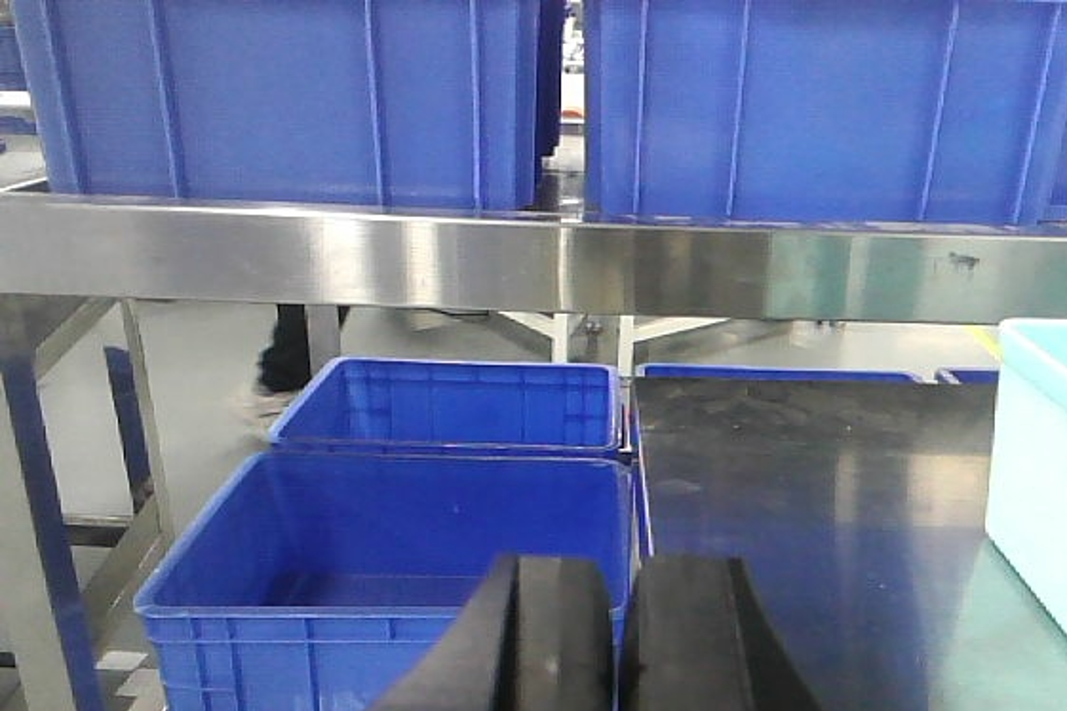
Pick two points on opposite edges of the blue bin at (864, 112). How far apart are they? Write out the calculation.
Real size ≈ 32.0 cm
Edges: (590, 112), (1066, 112)
Size in pixels = 1066 - 590 = 476 px
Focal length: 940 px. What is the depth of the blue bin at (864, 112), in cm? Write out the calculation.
Depth = focal length · real size / size in pixels = 940 · 32.0 / 476 = 63.2 cm
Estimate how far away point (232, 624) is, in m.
0.80
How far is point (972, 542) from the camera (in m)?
0.44
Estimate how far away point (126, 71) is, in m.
0.60
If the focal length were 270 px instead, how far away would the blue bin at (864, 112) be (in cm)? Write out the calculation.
Depth = focal length · real size / size in pixels = 270 · 32.0 / 476 = 18.2 cm
